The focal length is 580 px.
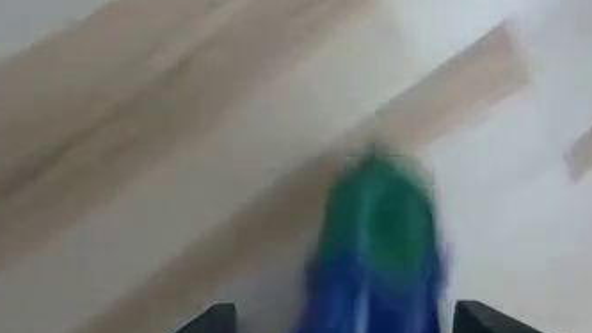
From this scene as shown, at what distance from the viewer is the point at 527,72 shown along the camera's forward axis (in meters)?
0.134

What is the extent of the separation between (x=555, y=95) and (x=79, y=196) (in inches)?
4.22

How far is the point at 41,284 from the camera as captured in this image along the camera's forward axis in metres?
0.098

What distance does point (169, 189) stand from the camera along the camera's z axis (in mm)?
105

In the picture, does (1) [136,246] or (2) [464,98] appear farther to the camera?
(2) [464,98]

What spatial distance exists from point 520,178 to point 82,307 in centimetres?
9.8

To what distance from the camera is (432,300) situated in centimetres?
10.6

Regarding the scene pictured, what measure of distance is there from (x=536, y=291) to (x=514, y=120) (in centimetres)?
4.1

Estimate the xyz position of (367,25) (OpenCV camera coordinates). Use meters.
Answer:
(0.014, -0.028, 0.119)

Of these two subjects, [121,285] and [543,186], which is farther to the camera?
[543,186]

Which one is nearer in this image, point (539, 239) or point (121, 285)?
point (121, 285)

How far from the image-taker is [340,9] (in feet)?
0.382

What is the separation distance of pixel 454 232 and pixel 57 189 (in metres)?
0.082

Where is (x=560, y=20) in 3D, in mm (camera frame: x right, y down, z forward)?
(61, -33, 137)

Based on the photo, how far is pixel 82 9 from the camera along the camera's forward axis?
0.099m

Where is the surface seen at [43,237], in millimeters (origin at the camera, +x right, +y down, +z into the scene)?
(-43, 12, 98)

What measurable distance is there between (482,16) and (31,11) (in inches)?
3.53

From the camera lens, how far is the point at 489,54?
130 millimetres

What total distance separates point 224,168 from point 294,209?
0.053ft

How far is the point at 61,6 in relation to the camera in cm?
9.8

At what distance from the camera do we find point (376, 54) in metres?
0.120
